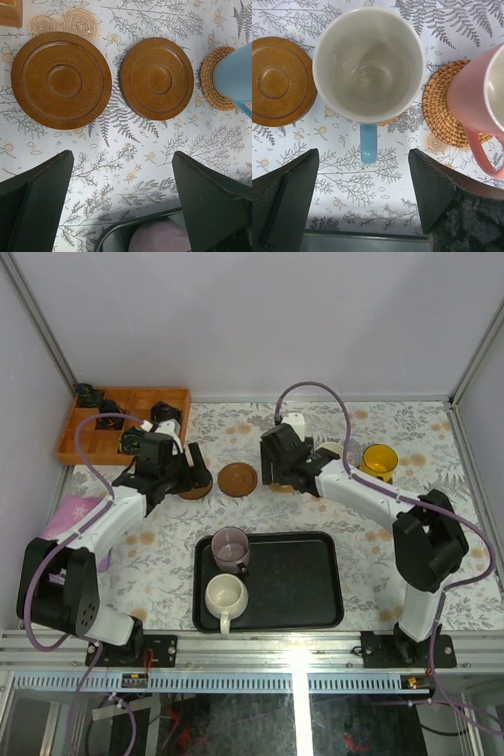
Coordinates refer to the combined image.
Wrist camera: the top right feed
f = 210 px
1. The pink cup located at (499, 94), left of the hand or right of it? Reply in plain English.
Going by the photo, right.
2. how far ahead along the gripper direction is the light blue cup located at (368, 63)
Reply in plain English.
13 cm along the approach axis.
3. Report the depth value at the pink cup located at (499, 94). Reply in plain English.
The camera is 23 cm from the pink cup located at (499, 94).
